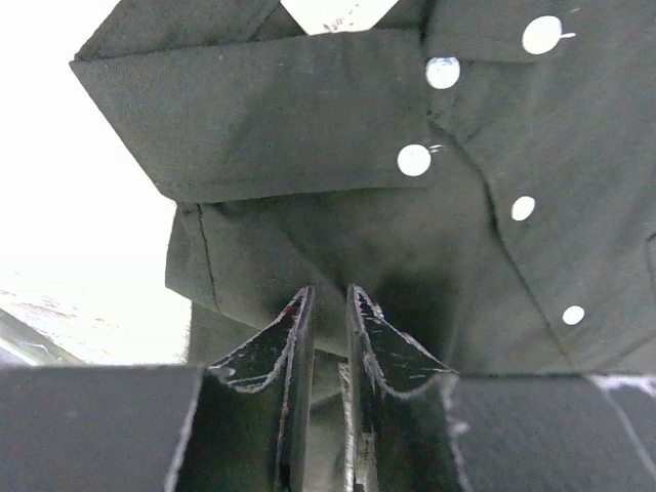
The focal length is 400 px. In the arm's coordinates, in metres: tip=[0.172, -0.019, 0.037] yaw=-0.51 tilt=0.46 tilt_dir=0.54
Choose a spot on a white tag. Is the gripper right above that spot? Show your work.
White tag: pixel (318, 15)
Spot straight below the gripper: (320, 277)
Error right in the image ≈ 0.002 m
Error up in the image ≈ 0.092 m
Image right, in the arm's axes = (cos(yaw), sin(yaw)) = (cos(-0.51), sin(-0.51)) = (0.873, -0.488)
Image up, in the arm's axes = (-sin(yaw), cos(yaw)) = (0.488, 0.873)
Move = error right · image right + error up · image up = 0.002 · (0.873, -0.488) + 0.092 · (0.488, 0.873) = (0.047, 0.079) m
New position = tip + move = (0.172, -0.019) + (0.047, 0.079) = (0.219, 0.060) m
Length of the move = √(0.047² + 0.079²) = 0.092 m
Lined up (within 0.02 m)? 0.092 ≥ 0.02, so no
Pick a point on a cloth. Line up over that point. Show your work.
Cloth: pixel (508, 255)
Spot straight below the gripper: (320, 277)
Error right in the image ≈ 0.093 m
Error up in the image ≈ -0.006 m (as if seen from straight overhead; perspective puts the point's pixel above the landing spot)
Image right, in the arm's axes = (cos(yaw), sin(yaw)) = (cos(-0.51), sin(-0.51)) = (0.873, -0.488)
Image up, in the arm's axes = (-sin(yaw), cos(yaw)) = (0.488, 0.873)
Move = error right · image right + error up · image up = 0.093 · (0.873, -0.488) + (-0.006) · (0.488, 0.873) = (0.078, -0.051) m
New position = tip + move = (0.172, -0.019) + (0.078, -0.051) = (0.250, -0.070) m
Length of the move = √(0.078² + (-0.051)²) = 0.093 m
Lined up already (within 0.02 m)? 0.093 ≥ 0.02, so no
